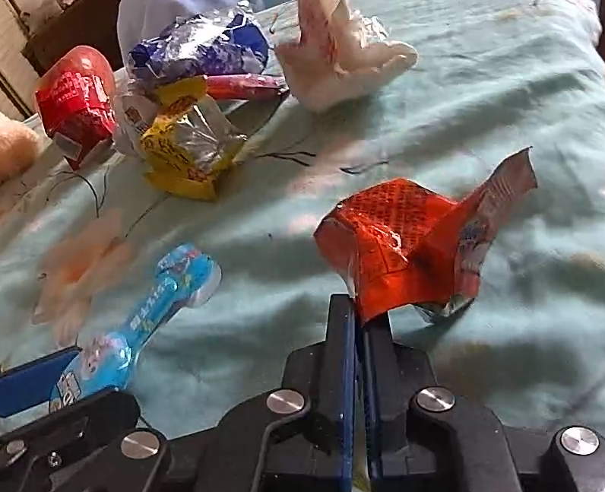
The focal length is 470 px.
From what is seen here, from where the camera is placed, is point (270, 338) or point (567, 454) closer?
point (567, 454)

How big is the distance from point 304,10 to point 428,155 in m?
0.094

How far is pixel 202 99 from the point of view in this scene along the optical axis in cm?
25.0

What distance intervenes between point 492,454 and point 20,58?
2322 mm

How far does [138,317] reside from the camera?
6.76 inches

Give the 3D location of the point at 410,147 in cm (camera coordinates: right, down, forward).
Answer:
(4.8, -4.3, 19.9)

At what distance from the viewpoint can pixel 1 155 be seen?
1.494 ft

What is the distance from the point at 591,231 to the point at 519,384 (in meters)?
0.058

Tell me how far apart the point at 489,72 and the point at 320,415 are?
0.195 metres

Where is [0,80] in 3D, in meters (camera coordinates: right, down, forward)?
(-1.228, -0.605, 1.500)

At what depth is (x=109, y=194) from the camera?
32.3cm

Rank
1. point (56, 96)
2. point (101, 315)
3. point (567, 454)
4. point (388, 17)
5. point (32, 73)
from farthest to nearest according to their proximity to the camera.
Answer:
point (32, 73)
point (56, 96)
point (388, 17)
point (101, 315)
point (567, 454)

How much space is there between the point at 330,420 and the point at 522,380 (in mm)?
68

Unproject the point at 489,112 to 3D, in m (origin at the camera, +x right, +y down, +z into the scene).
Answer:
(0.082, -0.058, 0.189)

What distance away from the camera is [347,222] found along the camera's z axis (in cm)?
14.2

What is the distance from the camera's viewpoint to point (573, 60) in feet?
0.619

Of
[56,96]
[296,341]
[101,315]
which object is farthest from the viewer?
[56,96]

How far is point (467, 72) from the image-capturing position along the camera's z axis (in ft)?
0.716

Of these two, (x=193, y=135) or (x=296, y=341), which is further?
(x=193, y=135)

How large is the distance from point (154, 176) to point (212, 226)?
0.067 metres

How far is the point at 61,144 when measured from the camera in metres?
0.360

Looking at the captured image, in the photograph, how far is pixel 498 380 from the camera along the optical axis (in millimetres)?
122
